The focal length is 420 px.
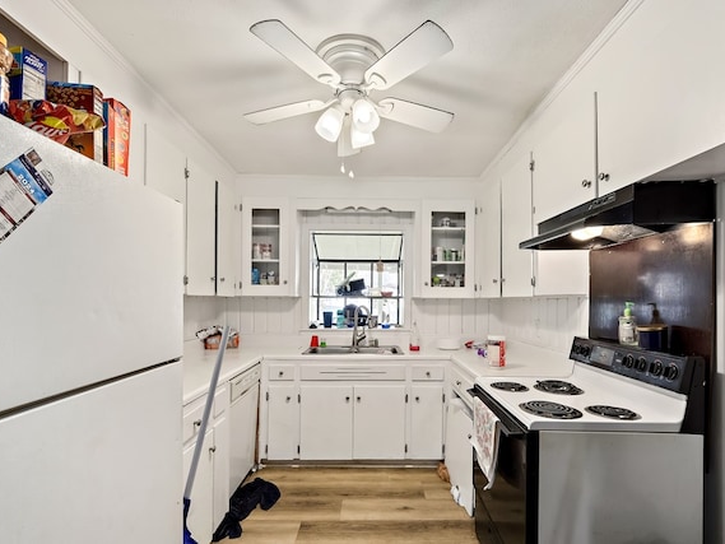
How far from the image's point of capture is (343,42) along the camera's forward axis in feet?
5.59

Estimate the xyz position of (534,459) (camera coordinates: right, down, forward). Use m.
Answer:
(0.57, 0.62, 1.39)

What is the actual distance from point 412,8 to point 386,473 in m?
2.83

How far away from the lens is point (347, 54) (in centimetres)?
175

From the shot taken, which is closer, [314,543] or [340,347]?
[314,543]

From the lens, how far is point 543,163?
2108 millimetres

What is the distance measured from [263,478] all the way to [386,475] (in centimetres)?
86

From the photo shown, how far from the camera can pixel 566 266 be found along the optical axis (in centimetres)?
210

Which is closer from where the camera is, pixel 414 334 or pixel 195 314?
pixel 195 314

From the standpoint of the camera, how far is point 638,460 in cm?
136

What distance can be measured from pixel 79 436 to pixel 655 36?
1789 millimetres

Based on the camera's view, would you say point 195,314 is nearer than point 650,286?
No

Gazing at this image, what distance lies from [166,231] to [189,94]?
4.82ft

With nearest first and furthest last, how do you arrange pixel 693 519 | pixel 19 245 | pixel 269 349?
pixel 19 245, pixel 693 519, pixel 269 349

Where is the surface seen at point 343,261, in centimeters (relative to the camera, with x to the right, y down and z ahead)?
(-17, -9, 388)

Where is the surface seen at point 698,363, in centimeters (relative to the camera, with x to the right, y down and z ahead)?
(108, 29, 133)

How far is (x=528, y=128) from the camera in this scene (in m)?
2.45

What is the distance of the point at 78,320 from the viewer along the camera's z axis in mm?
723

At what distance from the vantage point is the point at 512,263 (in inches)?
104

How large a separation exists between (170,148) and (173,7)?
77 cm

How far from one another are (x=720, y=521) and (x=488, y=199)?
2.32m

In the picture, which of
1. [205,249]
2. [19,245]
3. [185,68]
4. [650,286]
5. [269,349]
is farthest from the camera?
[269,349]

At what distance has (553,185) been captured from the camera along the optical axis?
1.99m
